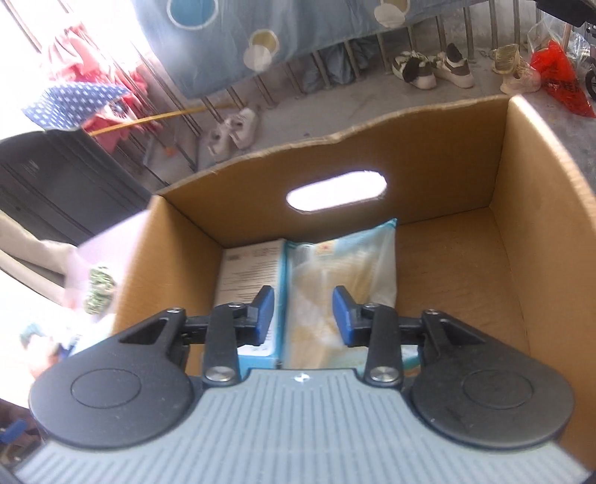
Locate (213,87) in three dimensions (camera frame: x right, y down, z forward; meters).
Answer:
(-0.423, -0.656, 1.135)

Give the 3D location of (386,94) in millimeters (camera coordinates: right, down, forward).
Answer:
(346, -559, 1036)

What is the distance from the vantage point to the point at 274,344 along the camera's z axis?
0.662 feet

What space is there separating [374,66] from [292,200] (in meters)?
1.200

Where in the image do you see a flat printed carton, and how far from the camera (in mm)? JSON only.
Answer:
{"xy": [253, 268], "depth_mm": 249}

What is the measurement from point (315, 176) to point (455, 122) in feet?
0.340

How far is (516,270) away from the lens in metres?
0.162

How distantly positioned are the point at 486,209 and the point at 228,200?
0.727ft

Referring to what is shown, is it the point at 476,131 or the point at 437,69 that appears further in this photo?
the point at 437,69

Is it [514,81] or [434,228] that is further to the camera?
[514,81]

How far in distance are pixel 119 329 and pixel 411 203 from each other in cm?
23.8

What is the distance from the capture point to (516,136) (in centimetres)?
12.9

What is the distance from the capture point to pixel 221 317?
0.284ft

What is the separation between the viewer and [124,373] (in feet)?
0.164

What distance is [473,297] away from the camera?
17.9cm

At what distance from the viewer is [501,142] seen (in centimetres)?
14.8

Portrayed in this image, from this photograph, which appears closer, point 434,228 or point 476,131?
point 476,131

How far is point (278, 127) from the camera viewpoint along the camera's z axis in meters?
1.192
